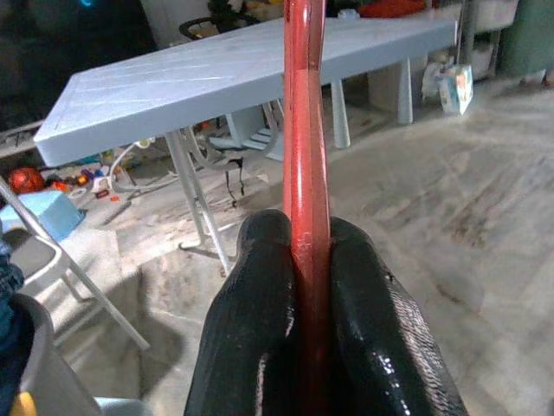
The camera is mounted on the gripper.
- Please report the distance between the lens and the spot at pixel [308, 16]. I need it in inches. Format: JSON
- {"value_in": 4.1}
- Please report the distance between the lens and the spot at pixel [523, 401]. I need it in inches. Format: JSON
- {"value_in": 29.9}
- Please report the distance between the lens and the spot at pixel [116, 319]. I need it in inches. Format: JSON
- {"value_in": 39.5}
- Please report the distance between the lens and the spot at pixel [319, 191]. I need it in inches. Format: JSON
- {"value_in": 3.3}
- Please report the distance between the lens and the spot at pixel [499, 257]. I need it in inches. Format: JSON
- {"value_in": 41.9}
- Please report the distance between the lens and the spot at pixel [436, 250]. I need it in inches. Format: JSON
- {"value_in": 44.6}
